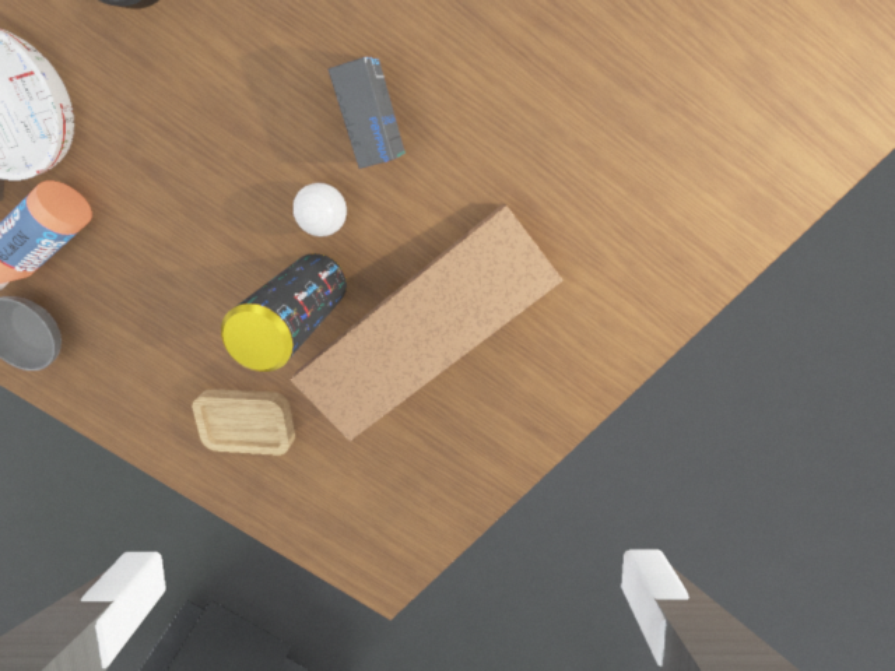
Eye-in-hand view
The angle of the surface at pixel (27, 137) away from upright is 90°.
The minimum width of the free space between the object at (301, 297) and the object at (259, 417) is 11.2 cm.
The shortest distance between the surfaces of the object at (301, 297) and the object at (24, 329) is 25.3 cm.
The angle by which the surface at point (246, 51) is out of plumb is 90°.
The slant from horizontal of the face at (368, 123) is 0°.
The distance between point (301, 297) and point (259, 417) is 21.2 cm.
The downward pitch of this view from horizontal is 64°.
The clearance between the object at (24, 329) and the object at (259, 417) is 14.3 cm.
